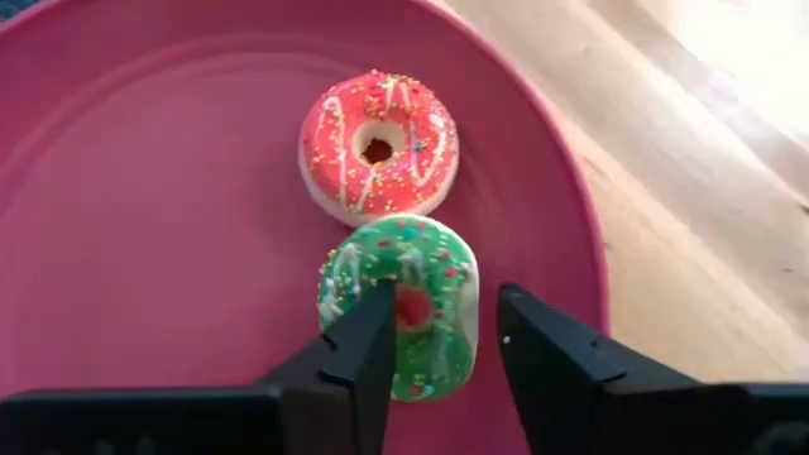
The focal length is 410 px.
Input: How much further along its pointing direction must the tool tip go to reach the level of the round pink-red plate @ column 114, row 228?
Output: 1.9 centimetres.
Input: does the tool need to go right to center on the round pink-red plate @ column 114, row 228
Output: No.
